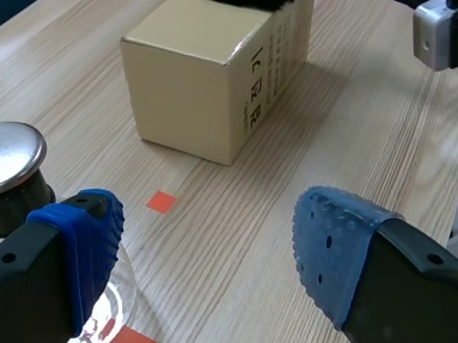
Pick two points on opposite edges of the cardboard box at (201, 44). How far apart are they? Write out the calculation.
Real size ~ 13.7 cm
Edge pixels: (155, 10), (275, 99)
Apparent size = sqrt((275 - 155)**2 + (99 - 10)**2) = 149 px
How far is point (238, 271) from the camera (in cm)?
33.3
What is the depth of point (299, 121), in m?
0.433
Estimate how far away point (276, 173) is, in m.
0.392
